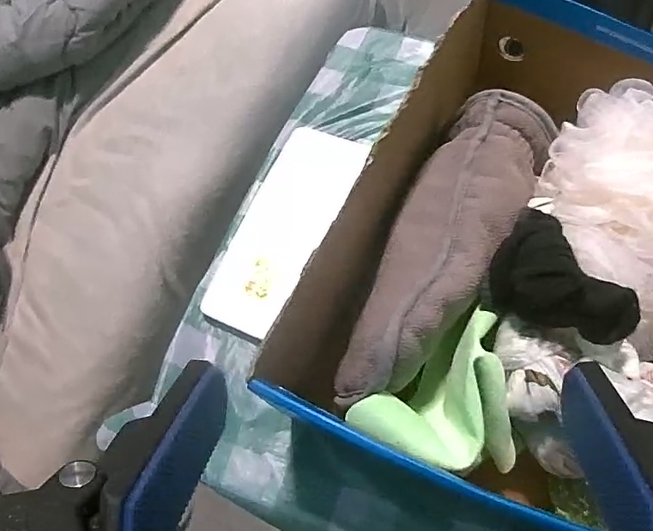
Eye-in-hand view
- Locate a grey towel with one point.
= (446, 241)
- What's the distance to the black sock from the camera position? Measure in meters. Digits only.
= 0.226
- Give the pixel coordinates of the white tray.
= (292, 232)
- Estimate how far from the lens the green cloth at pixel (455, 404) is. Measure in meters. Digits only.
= 0.232
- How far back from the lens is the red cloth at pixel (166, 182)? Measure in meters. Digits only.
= no red cloth visible
